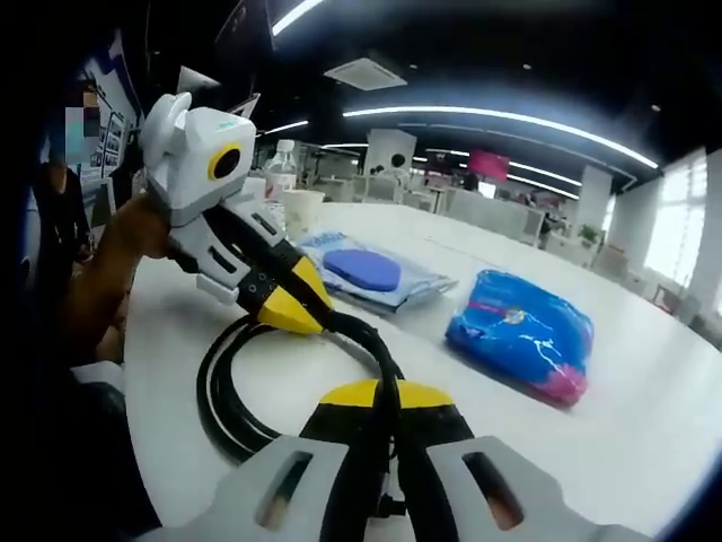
Determine the distance from point (525, 368) to point (346, 125). Give it in cm. Just the number.
Answer: 527.5
What's the distance to point (289, 251) from the camera position? Give it in cm. Just the number.
Answer: 17.8
What's the z-distance of point (195, 281) from the camera? Give it in cm. Just the number.
Answer: 21.1
Which sits closer to the camera, point (545, 243) or point (377, 97), in this frame?
Answer: point (545, 243)
Estimate how far from the lens point (525, 368) is. Give it in cm. Just the number.
Answer: 14.9
Please tell me whether point (442, 356) or point (346, 125) is farther from the camera.
Answer: point (346, 125)
